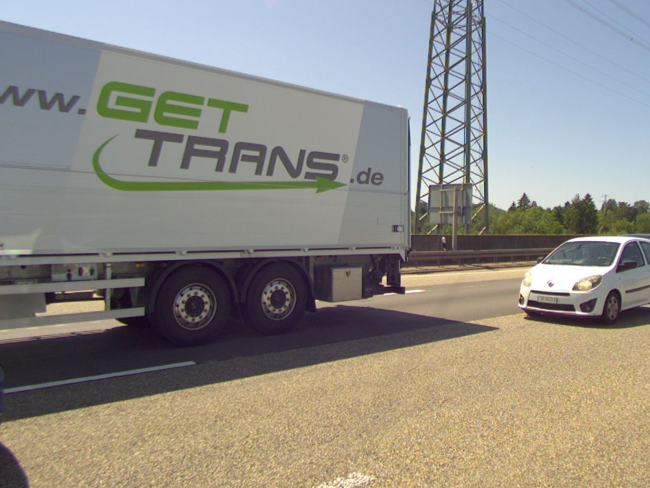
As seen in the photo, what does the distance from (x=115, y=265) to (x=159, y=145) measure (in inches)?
62.5

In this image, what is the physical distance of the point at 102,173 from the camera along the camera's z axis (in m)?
6.50

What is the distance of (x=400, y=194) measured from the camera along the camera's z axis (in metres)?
9.46

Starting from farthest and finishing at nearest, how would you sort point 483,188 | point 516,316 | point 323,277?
point 483,188 → point 516,316 → point 323,277

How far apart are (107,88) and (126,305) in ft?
9.24

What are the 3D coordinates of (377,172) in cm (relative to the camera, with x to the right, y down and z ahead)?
(90, -117, 910)

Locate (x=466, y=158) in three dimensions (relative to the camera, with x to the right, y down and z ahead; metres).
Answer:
(15.23, -8.75, 56.71)

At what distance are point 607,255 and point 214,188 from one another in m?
7.06

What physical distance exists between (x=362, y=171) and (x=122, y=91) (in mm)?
3868

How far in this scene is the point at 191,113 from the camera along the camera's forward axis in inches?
281

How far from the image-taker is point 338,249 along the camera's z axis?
8.68m

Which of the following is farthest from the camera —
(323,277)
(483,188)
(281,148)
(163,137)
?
(483,188)

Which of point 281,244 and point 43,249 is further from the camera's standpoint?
point 281,244

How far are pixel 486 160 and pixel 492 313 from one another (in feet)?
178

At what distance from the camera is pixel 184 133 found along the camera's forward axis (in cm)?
710

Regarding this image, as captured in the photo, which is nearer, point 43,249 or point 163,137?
point 43,249

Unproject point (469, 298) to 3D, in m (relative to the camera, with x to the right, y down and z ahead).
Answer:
(3.33, 1.21, 12.24)

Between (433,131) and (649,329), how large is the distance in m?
52.9

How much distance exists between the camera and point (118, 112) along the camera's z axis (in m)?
6.60

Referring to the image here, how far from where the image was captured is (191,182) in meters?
7.16

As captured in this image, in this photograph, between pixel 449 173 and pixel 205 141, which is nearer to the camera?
pixel 205 141

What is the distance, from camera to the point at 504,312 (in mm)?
10185

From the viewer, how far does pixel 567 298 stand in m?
8.79
